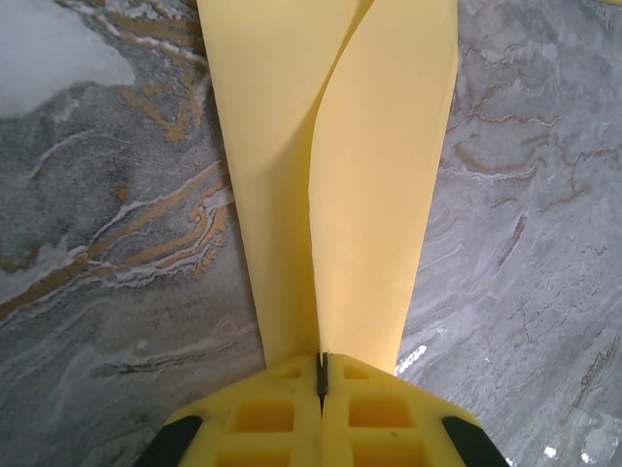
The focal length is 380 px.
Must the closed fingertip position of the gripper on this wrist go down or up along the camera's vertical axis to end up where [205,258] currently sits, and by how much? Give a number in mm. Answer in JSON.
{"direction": "up", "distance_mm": 30}

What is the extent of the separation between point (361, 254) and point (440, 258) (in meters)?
0.04

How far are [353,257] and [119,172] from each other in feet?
0.18

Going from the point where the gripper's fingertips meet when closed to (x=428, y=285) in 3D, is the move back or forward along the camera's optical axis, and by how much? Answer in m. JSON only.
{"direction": "forward", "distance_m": 0.026}

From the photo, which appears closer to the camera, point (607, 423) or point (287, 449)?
point (287, 449)

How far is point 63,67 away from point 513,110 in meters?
0.14

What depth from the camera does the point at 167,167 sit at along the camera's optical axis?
71mm

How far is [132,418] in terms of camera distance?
7.2 centimetres

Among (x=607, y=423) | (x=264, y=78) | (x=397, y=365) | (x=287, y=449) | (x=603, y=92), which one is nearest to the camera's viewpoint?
(x=287, y=449)

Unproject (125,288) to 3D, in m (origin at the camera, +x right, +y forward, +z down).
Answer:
(-0.035, 0.069, 0.010)

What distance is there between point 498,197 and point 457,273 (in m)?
0.03

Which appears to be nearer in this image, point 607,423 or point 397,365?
point 397,365

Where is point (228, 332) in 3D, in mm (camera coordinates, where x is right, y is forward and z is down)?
(-19, 82, 21)

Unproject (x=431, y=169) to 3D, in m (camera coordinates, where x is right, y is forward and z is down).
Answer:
(0.034, 0.111, -0.019)

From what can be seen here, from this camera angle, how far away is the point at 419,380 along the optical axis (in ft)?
0.40

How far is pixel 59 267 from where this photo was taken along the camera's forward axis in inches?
2.49

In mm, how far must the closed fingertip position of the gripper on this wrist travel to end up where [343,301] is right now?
19

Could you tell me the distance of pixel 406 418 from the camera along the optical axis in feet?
0.22

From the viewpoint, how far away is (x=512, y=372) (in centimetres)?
15.6

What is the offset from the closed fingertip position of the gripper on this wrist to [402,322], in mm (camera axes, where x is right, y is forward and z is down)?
(24, 19, -9)

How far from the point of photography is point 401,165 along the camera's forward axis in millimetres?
100

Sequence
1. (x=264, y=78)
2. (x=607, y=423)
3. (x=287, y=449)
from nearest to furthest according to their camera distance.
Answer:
1. (x=287, y=449)
2. (x=264, y=78)
3. (x=607, y=423)

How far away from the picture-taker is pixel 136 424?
0.07 meters

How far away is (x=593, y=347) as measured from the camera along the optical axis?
205mm

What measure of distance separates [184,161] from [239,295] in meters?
0.03

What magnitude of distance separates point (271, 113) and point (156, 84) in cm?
2.2

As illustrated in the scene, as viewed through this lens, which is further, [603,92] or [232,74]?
[603,92]
